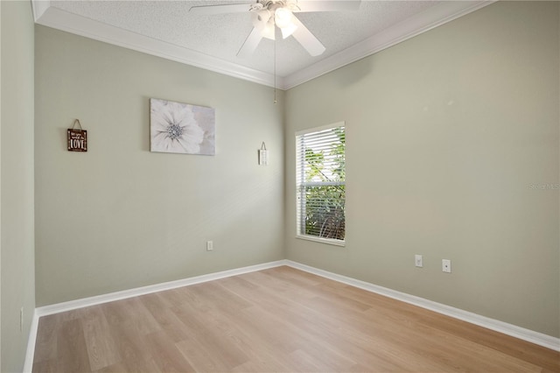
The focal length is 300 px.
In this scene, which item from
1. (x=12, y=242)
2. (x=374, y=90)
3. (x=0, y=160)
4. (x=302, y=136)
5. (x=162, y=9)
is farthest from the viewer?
(x=302, y=136)

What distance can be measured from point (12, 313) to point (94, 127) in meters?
2.00

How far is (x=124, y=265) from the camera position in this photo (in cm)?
310

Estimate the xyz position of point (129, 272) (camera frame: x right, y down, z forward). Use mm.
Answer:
(-1576, 905, 3127)

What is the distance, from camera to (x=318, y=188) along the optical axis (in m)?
4.03

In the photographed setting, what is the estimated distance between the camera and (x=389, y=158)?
313cm

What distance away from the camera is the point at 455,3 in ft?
8.39

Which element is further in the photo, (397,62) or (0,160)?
(397,62)

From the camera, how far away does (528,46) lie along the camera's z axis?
7.32 feet

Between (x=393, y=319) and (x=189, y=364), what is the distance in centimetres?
167

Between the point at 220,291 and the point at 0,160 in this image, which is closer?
the point at 0,160

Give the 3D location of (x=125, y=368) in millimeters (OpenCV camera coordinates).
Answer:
(-977, 1148, 1883)

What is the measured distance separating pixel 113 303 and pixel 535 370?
340cm

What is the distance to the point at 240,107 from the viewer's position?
13.2 ft

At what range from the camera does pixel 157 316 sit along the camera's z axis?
262 centimetres

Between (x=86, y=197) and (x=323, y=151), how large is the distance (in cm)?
273

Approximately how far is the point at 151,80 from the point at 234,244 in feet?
7.20

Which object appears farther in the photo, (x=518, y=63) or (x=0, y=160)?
(x=518, y=63)

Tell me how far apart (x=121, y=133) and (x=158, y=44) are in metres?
1.08

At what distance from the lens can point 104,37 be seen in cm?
297

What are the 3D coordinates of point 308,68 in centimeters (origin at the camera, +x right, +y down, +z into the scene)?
(38, -159, 402)

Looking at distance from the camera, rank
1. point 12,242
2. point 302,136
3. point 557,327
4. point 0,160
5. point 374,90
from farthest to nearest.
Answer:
point 302,136 > point 374,90 > point 557,327 > point 12,242 > point 0,160

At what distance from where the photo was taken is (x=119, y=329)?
2.38 meters
